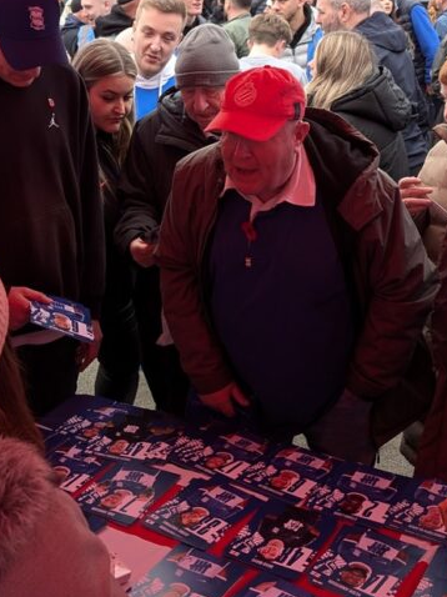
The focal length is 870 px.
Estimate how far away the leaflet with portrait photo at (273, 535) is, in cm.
182.9
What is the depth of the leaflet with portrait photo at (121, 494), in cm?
201.4
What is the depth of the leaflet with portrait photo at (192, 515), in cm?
192.5
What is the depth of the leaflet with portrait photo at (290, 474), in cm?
208.0
